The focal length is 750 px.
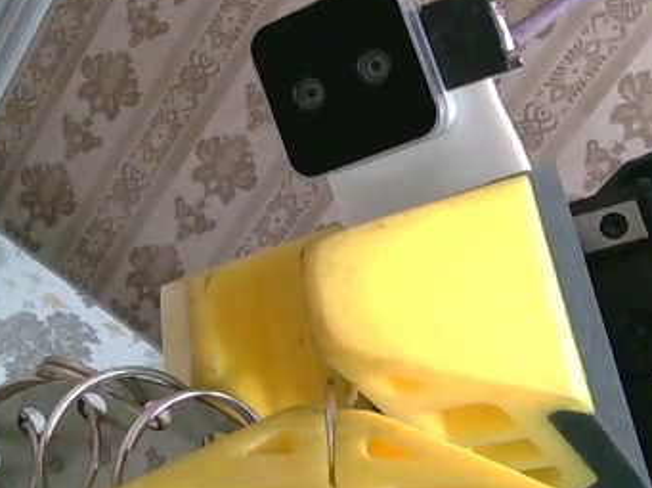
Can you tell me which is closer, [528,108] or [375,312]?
[375,312]

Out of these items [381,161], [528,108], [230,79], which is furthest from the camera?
[230,79]

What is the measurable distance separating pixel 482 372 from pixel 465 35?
0.352ft

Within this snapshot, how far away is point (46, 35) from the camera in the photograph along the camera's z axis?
71.6 cm

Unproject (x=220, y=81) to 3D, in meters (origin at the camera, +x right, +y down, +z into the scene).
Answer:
(-0.100, -0.155, 0.696)

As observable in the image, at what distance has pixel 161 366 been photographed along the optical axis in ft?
2.232

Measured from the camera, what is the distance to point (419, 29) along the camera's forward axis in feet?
0.581

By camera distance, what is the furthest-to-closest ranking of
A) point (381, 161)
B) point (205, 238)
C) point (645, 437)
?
point (205, 238) > point (381, 161) > point (645, 437)

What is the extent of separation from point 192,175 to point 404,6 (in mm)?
575

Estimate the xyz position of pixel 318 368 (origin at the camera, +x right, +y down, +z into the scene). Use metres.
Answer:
(-0.001, 0.019, 0.119)

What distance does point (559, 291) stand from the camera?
0.334 ft

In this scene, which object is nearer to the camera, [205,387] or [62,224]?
[205,387]

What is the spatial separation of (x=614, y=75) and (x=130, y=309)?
1.705 feet

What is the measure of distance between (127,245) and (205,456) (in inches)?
27.89

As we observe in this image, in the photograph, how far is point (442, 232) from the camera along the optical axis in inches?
3.91

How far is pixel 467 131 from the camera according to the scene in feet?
0.583

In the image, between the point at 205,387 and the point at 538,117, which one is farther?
the point at 538,117

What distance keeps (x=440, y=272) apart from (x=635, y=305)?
0.074 m

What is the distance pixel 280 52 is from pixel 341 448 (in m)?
0.124

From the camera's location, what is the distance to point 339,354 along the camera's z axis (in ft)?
0.300

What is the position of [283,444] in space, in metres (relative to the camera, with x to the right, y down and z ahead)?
(-0.005, 0.022, 0.084)

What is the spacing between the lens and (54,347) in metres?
0.618

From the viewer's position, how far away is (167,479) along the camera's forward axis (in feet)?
0.246
